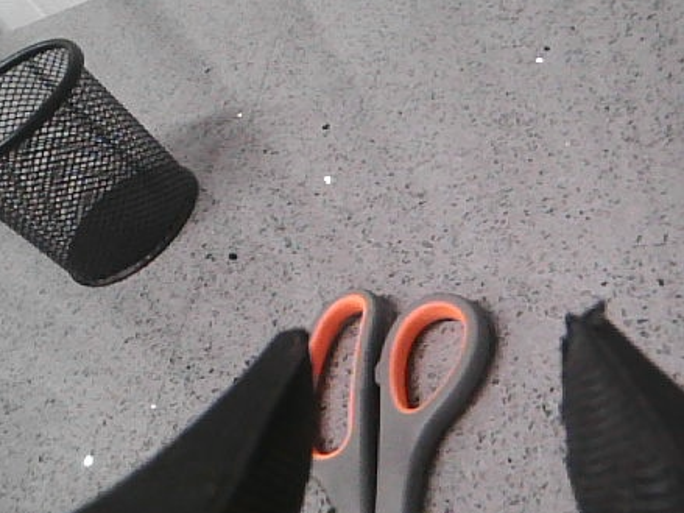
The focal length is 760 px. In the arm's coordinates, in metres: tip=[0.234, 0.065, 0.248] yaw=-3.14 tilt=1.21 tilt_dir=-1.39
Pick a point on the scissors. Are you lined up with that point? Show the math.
Scissors: pixel (371, 476)
Going straight down, the gripper lands: below the image
Error right in the image ≈ -0.085 m
Error up in the image ≈ 0.053 m
Image right, in the arm's axes = (cos(yaw), sin(yaw)) = (cos(-3.14), sin(-3.14)) = (-1.000, -0.002)
Image up, in the arm's axes = (-sin(yaw), cos(yaw)) = (0.002, -1.000)
Move = error right * image right + error up * image up = -0.085 * (-1.000, -0.002) + 0.053 * (0.002, -1.000) = (0.085, -0.053) m
Goal = tip + move = (0.234, 0.065) + (0.085, -0.053) = (0.319, 0.012) m
Length of the move = sqrt(0.085^2 + (-0.053)^2) = 0.100 m
Lined up (within 0.02 m)? 0.100 >= 0.02, so no
